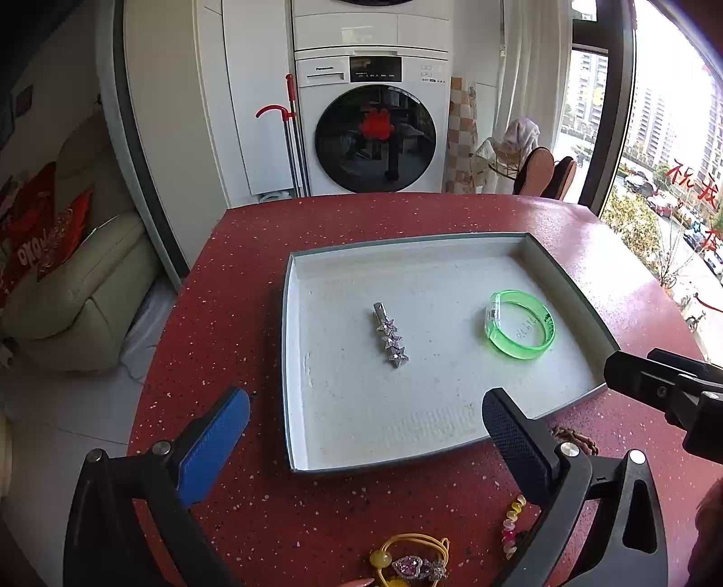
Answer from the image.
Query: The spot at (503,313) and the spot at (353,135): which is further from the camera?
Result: The spot at (353,135).
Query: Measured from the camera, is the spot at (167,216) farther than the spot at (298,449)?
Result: Yes.
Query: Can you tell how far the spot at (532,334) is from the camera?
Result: 23.2 centimetres.
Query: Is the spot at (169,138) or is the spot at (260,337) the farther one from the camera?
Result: The spot at (169,138).
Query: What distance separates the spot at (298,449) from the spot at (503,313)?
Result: 22.1 centimetres.
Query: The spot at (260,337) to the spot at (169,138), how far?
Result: 82.1 centimetres.
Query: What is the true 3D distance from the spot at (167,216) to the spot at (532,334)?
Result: 108.6 centimetres.
